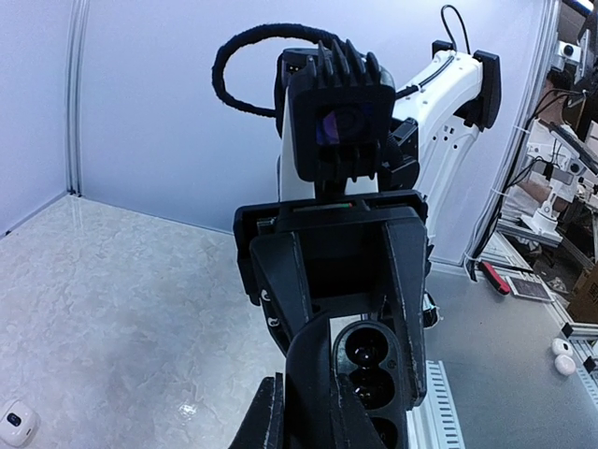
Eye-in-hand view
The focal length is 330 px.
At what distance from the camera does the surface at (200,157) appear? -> 691 millimetres, roughly.
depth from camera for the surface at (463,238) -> The surface at (463,238) sits about 725 millimetres away.
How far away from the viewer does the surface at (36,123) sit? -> Approximately 544 millimetres.
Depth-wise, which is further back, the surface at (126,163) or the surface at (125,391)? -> I think the surface at (126,163).
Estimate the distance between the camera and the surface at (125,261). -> About 523 millimetres.
